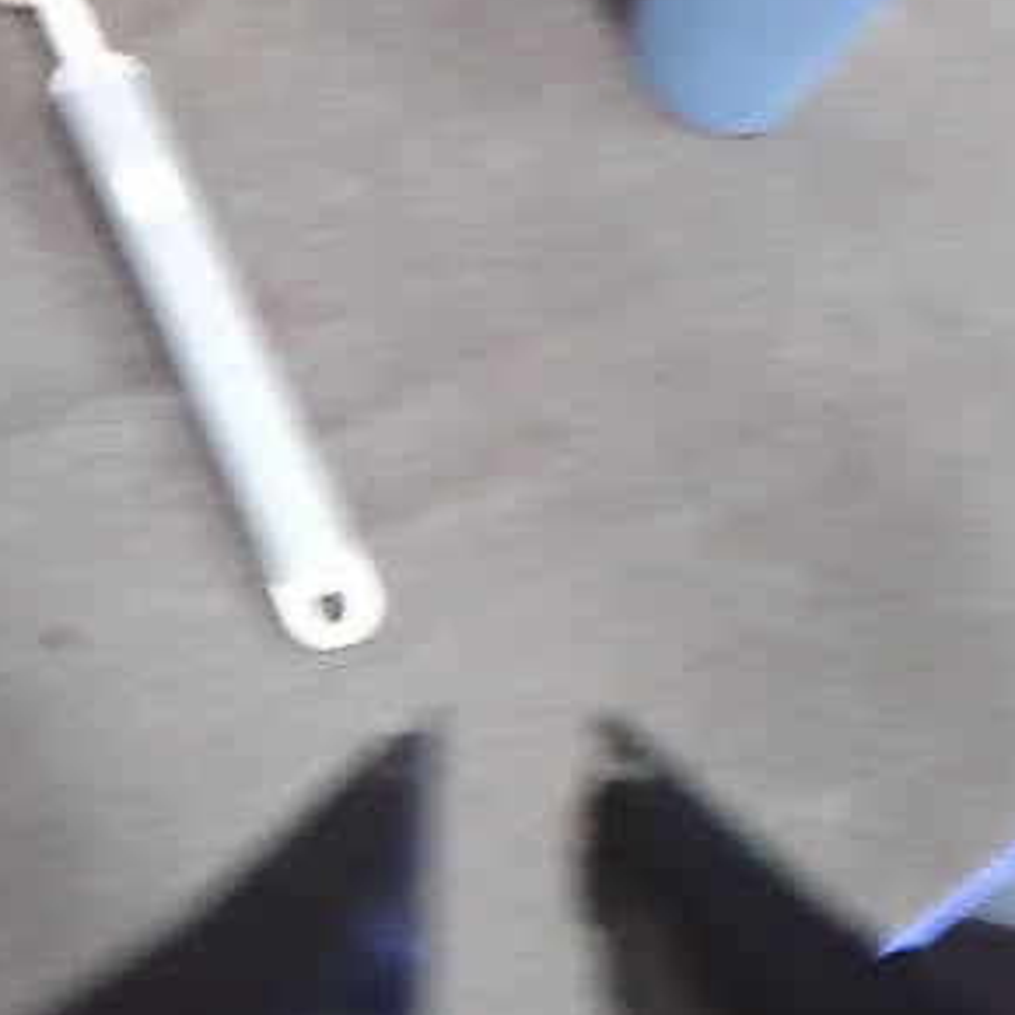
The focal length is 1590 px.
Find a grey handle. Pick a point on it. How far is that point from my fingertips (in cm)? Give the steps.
Where the fingertips would meet: at (512, 771), depth ≈ 13.3 cm
Grey handle: at (320, 579), depth ≈ 36.2 cm
Forward = object depth − fingertip depth = 36.2 − 13.3 = 22.9 cm
Right of the fingertips ≈ -4.4 cm
Down from the fingertips ≈ 0.3 cm
Straight-line distance = √(forward² + right² + down²) = √(22.9² + (-4.4)² + 0.3²) = 23.3 cm
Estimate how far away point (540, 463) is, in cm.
40.4
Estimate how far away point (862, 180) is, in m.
0.502
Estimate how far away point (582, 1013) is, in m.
0.336
